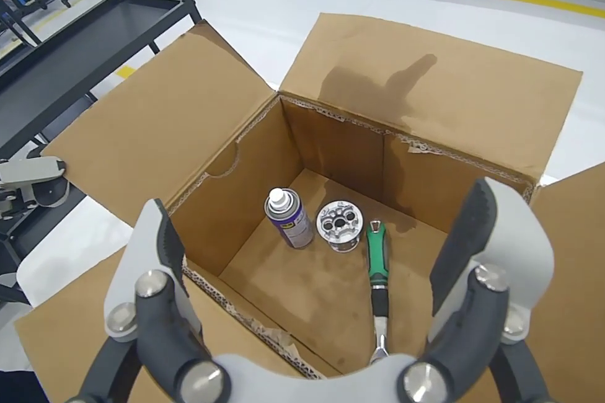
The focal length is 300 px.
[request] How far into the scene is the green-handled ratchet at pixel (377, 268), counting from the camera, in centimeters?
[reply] about 36.1 cm
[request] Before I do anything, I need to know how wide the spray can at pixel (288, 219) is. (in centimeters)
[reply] about 4.0 cm
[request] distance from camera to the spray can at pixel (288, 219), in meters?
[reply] about 0.346 m
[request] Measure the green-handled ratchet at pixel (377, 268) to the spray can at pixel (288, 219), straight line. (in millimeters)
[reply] about 123 mm
